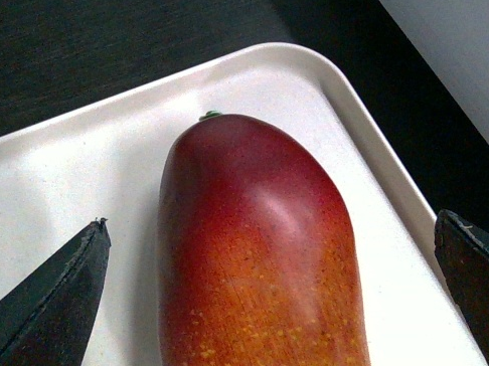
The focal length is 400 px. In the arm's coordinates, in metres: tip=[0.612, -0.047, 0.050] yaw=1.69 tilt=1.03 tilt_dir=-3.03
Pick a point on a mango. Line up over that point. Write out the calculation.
Mango: pixel (255, 245)
Where the gripper would land: (268, 232)
Offset right in the picture ≈ -0.003 m
Offset up in the picture ≈ -0.004 m
Picture right, in the arm's axes = (cos(yaw), sin(yaw)) = (cos(1.69), sin(1.69)) = (-0.119, 0.993)
Picture up, in the arm's axes = (-sin(yaw), cos(yaw)) = (-0.993, -0.119)
Move = offset right × picture right + offset up × picture up = -0.003 × (-0.119, 0.993) + (-0.004) × (-0.993, -0.119) = (0.004, -0.003) m
Target = tip + move = (0.612, -0.047) + (0.004, -0.003) = (0.616, -0.050) m
Distance to move = √(0.004² + (-0.003)²) = 0.005 m
Lined up before moving (within 0.02 m)? 0.005 < 0.02, so yes
